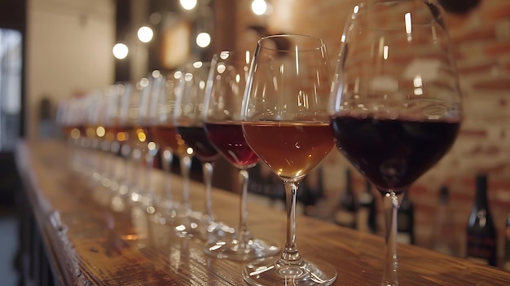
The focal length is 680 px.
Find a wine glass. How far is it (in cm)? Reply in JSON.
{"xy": [233, 149], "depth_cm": 78.8}
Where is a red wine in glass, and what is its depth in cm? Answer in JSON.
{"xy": [393, 147], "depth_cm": 58.3}
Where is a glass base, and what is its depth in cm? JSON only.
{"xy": [242, 249], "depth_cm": 74.7}
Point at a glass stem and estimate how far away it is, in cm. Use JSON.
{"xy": [291, 226], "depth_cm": 67.7}
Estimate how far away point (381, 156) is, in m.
0.589
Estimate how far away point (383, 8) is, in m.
0.590
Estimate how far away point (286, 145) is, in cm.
68.1
